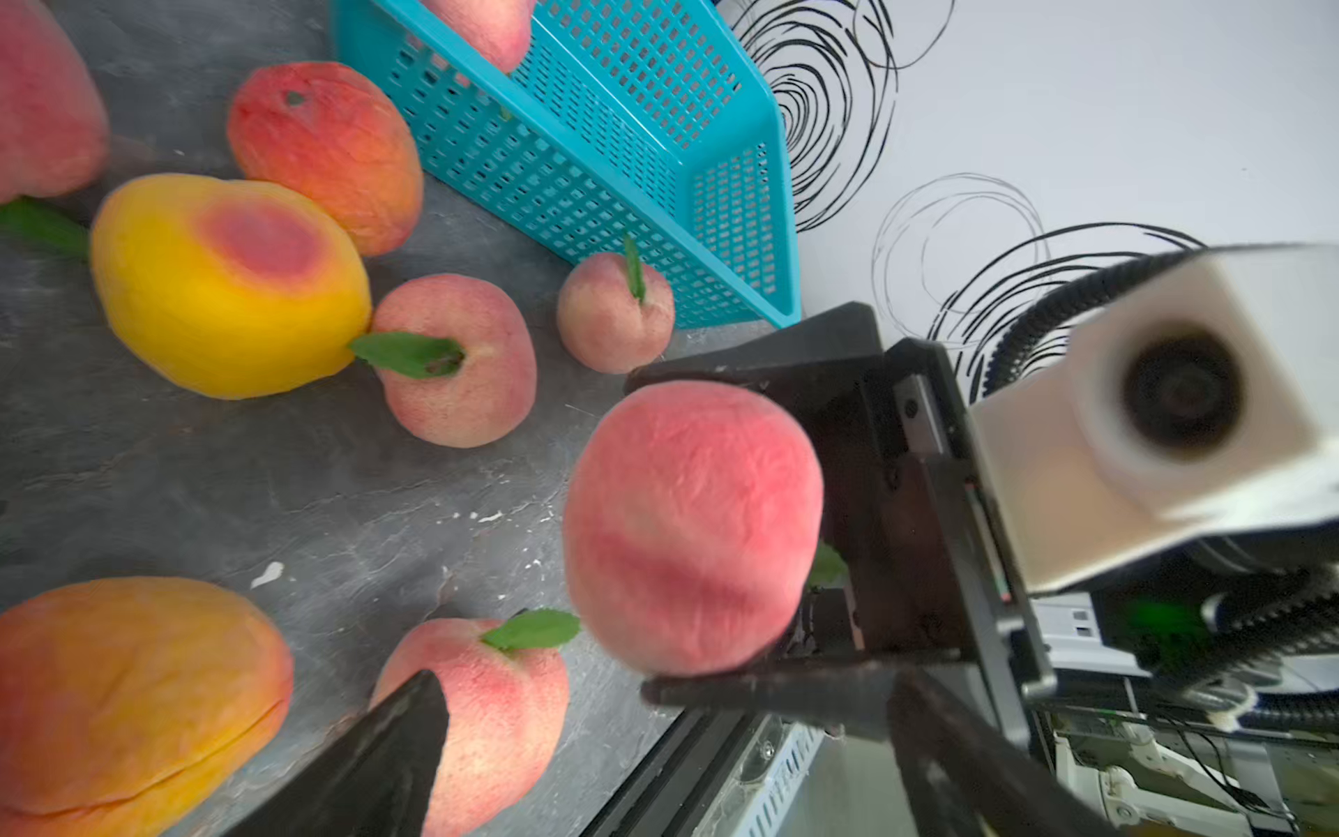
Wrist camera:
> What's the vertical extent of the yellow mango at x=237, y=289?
7 centimetres.
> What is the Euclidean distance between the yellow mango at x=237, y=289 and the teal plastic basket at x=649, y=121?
41 centimetres.
